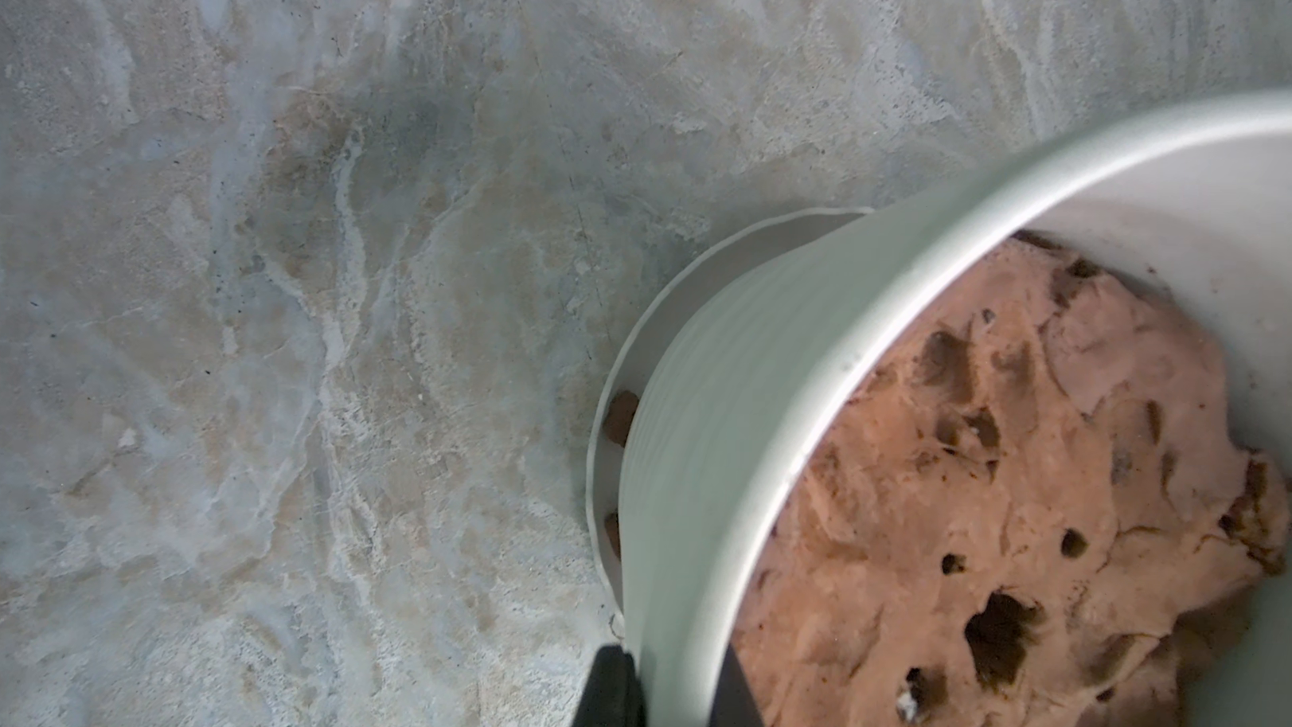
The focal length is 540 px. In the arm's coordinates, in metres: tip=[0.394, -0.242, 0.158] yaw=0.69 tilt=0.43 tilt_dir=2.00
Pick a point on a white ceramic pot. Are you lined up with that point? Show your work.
White ceramic pot: at (1262, 205)
Where the gripper would land: (668, 664)
Gap right in the picture ≈ 0.100 m
Gap up in the picture ≈ 0.073 m
Picture right, in the arm's axes = (cos(yaw), sin(yaw)) = (cos(0.69), sin(0.69)) = (0.771, 0.637)
Picture up, in the arm's axes = (-sin(yaw), cos(yaw)) = (-0.637, 0.771)
Move = gap right × picture right + gap up × picture up = 0.100 × (0.771, 0.637) + 0.073 × (-0.637, 0.771) = (0.031, 0.120) m
Target = tip + move = (0.394, -0.242) + (0.031, 0.120) = (0.425, -0.122) m
Distance to move = √(0.031² + 0.120²) = 0.124 m
Lined up (within 0.02 m)? 0.124 ≥ 0.02, so no
